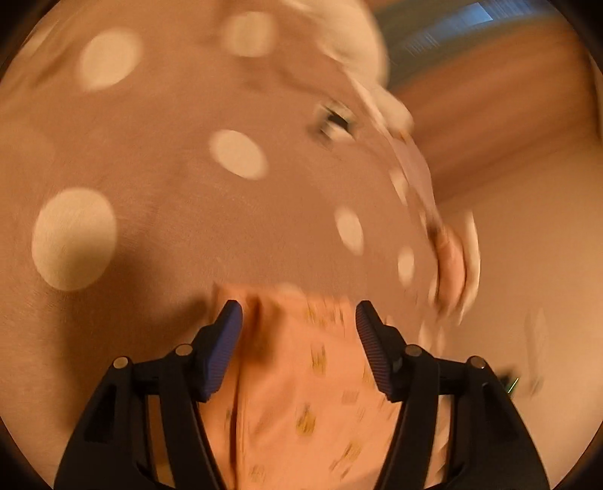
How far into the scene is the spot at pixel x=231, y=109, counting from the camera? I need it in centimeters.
The spot at pixel x=231, y=109 has a depth from the camera of 21.5 cm.
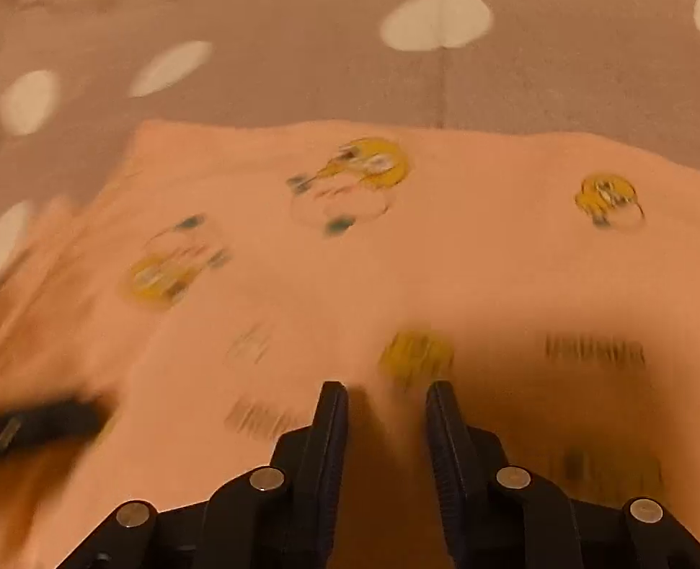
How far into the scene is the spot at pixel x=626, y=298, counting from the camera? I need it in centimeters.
The spot at pixel x=626, y=298 has a depth from the camera of 10.9 cm.
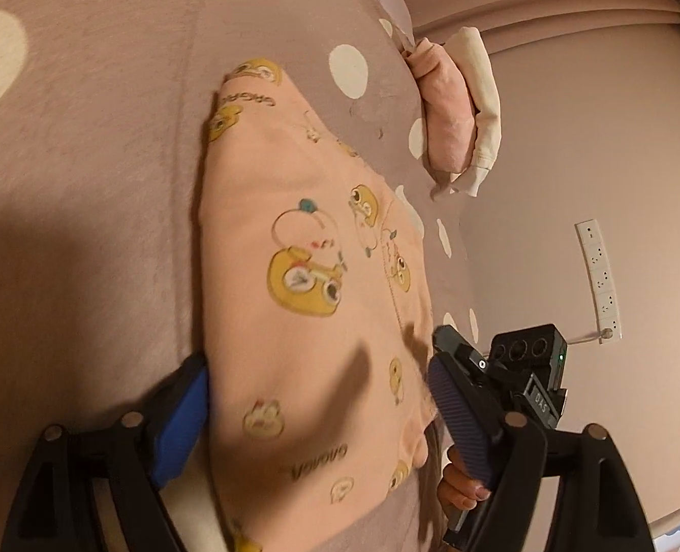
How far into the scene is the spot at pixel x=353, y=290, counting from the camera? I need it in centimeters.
The spot at pixel x=353, y=290 has a depth from the camera of 14.3 cm.
